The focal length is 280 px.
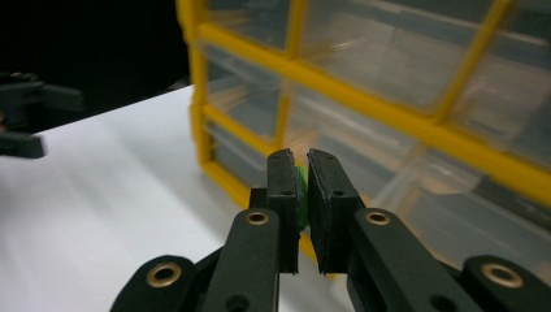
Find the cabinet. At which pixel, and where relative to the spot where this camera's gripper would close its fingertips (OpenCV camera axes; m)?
(390,104), offset (0.069, -0.043, 0.078)

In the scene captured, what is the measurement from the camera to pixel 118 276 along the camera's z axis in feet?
0.972

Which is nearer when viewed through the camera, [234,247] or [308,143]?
[234,247]

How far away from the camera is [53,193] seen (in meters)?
0.371

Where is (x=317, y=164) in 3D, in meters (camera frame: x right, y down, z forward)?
(0.015, 0.003, 0.095)

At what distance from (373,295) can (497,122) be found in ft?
0.468

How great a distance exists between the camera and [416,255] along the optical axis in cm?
5.7

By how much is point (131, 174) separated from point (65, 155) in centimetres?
11.5

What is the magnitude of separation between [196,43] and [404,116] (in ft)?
0.725

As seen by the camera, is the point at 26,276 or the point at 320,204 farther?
the point at 26,276

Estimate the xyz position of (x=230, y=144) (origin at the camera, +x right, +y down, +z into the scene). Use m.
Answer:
(-0.051, -0.014, 0.331)

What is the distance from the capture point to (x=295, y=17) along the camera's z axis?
207 millimetres

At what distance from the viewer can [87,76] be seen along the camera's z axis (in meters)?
1.001

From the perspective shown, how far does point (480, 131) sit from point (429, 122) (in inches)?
1.05

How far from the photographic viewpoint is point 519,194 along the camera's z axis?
0.157 meters

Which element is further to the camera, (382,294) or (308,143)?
(308,143)

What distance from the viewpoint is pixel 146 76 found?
46.36 inches

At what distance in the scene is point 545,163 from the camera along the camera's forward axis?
0.482ft
